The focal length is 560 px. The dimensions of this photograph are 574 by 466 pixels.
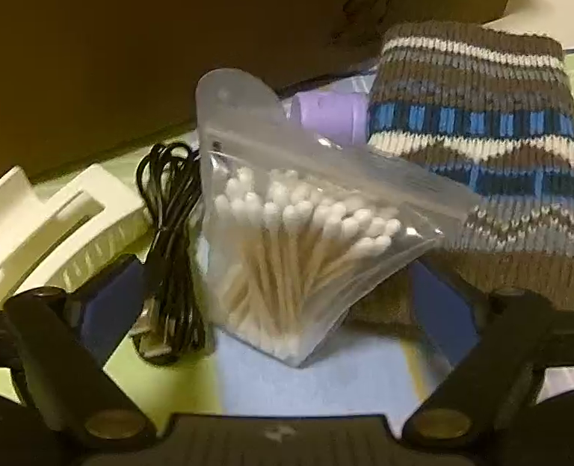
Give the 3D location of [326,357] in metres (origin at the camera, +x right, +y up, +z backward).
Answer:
(0.014, -0.046, -0.203)

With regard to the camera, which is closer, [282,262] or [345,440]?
[345,440]

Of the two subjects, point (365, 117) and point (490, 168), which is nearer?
point (490, 168)

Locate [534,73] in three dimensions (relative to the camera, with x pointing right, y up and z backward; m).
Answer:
(0.106, 0.064, -0.214)

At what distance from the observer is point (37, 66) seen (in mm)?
188

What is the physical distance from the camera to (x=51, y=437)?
2.36 inches

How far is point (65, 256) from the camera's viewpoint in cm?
19.0

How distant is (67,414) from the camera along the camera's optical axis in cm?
6.6

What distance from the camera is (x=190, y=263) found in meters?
0.208

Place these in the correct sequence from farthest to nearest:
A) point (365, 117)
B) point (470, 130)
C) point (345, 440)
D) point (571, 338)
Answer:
1. point (365, 117)
2. point (470, 130)
3. point (571, 338)
4. point (345, 440)

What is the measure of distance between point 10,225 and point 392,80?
0.163m

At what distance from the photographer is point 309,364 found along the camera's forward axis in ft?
0.660

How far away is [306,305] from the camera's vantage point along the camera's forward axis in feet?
0.538

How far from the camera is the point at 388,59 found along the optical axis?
0.751 ft

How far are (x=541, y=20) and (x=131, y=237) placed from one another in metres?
0.274

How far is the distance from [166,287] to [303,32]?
0.422ft

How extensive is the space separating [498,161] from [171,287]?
0.411ft

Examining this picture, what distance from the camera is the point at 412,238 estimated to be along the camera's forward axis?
14.2 cm

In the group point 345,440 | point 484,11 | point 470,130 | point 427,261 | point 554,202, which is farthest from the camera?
point 484,11

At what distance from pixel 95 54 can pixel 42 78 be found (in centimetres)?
2.3

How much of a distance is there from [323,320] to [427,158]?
0.075m

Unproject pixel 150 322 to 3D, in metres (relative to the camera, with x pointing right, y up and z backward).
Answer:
(-0.047, -0.032, -0.188)

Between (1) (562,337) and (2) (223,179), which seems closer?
(1) (562,337)
